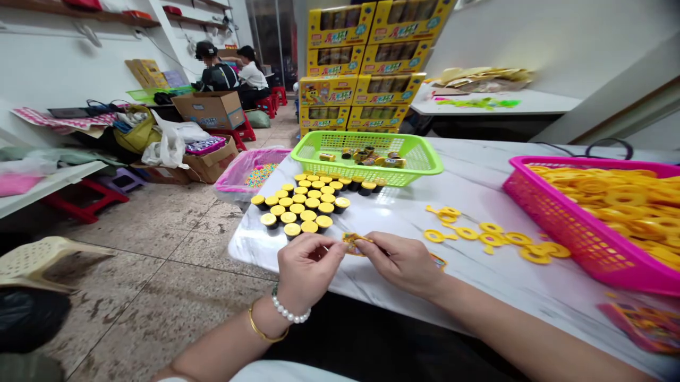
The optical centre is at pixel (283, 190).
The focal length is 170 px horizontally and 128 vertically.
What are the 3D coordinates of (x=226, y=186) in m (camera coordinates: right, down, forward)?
(-0.186, -0.018, 0.539)

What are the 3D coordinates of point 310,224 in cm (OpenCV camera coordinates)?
(5.2, 8.4, 31.1)

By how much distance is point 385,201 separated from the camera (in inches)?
15.60

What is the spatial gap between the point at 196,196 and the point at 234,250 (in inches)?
54.54

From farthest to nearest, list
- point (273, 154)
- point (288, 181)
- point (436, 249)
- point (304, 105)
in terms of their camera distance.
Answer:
point (273, 154) → point (304, 105) → point (288, 181) → point (436, 249)

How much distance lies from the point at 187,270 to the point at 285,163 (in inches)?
41.05

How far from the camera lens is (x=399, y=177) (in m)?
0.393

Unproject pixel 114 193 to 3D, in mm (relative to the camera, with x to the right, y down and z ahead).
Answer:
(-1515, 26, 1490)

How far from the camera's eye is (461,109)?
0.874 meters

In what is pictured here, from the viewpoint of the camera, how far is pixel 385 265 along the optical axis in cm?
21.1

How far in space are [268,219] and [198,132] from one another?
156.7cm

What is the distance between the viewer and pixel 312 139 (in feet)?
1.841

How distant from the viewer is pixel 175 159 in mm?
1175

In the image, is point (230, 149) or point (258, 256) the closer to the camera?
point (258, 256)

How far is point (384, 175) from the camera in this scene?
396 millimetres

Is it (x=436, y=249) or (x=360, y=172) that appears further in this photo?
(x=360, y=172)

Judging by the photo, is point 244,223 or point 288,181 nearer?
point 244,223

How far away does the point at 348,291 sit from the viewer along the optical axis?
0.258 metres

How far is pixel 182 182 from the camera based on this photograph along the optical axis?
1660 millimetres

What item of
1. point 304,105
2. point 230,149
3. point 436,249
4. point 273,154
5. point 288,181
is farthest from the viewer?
point 230,149

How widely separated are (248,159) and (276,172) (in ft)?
0.821

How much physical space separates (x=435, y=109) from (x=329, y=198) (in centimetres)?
105.2

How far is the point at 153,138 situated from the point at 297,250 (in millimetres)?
1802
